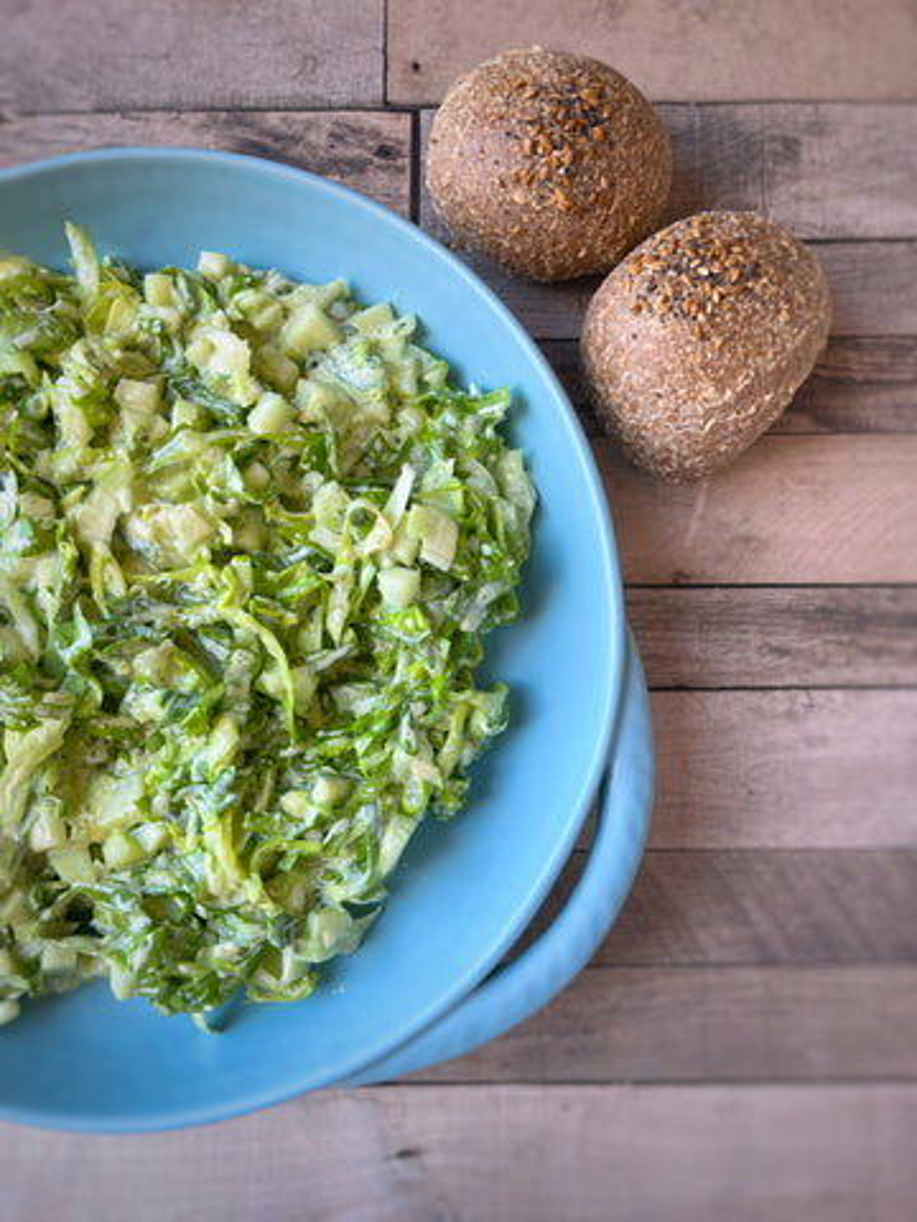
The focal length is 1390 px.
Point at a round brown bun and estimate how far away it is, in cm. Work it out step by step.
Location: (704, 339)
Edges: (625, 451), (780, 227)
Span in the image = √((780 - 625)² + (451 - 227)²) = 272 px
Actual span ≈ 9.0 cm
Depth = focal length · actual span / span in the image = 1390 · 9.0 / 272 = 46.0 cm
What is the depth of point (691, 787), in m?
0.509
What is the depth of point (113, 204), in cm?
47.4
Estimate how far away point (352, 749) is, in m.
0.452
